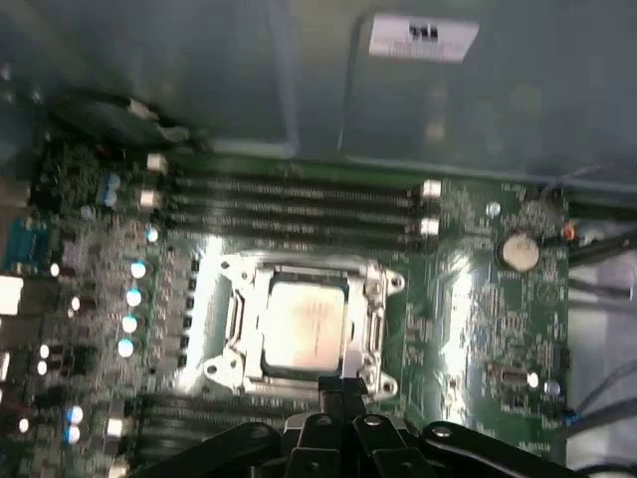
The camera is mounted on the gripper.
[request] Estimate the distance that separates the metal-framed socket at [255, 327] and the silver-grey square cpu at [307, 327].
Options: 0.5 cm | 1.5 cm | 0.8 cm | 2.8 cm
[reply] 2.8 cm
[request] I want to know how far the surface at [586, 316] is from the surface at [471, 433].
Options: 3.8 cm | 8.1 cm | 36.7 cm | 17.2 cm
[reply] 17.2 cm
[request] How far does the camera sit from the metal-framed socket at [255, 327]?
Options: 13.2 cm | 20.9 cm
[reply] 20.9 cm
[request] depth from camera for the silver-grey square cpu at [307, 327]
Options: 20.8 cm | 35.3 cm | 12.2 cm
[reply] 20.8 cm
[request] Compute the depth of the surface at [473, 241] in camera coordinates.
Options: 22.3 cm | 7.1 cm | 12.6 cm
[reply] 22.3 cm
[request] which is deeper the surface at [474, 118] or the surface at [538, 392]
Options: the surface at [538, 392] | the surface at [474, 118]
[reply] the surface at [538, 392]
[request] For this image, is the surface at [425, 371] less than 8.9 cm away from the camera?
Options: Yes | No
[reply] No
